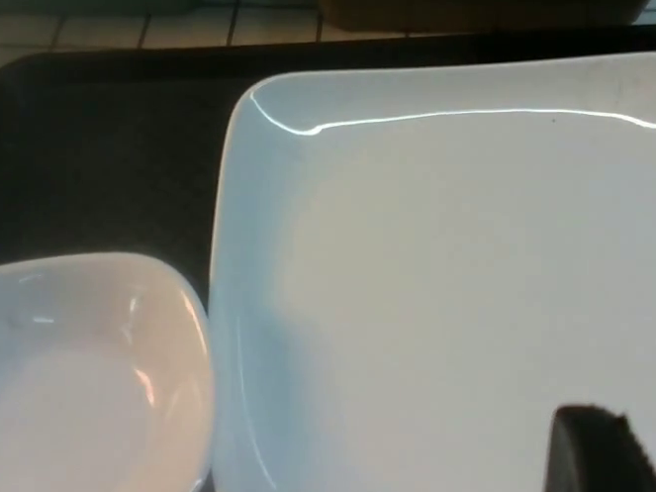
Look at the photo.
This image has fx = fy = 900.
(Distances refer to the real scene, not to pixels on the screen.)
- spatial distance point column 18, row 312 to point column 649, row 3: 351 mm
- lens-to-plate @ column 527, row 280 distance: 388 mm
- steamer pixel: Not in the image
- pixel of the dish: column 32, row 409
